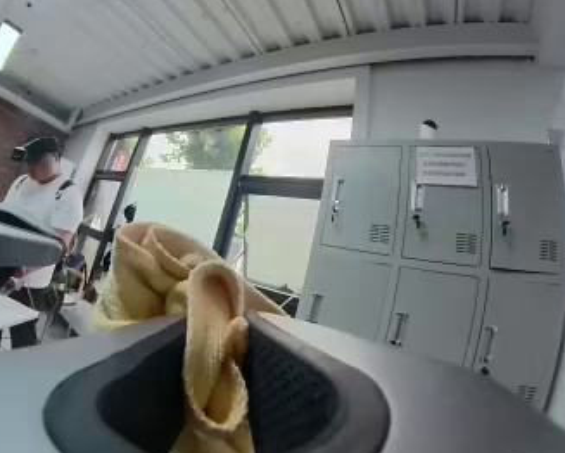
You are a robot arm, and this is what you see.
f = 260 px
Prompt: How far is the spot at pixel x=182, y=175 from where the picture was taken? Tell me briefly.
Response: Estimated at 2.6 m.

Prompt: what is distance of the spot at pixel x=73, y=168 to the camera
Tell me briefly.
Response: Roughly 2.9 m.

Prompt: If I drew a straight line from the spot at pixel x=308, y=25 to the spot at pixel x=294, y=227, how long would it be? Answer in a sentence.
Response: My estimate is 1.5 m.

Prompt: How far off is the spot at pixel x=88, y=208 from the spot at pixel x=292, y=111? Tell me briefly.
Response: 3.2 m

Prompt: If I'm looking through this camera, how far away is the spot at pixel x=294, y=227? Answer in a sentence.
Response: It's roughly 2.0 m from the lens.

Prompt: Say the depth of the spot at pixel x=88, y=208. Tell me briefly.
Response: About 3.2 m.

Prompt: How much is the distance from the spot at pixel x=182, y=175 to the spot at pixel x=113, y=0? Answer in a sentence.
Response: That's roughly 1.8 m.

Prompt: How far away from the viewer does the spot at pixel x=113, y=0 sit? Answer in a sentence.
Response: Its depth is about 1.3 m.

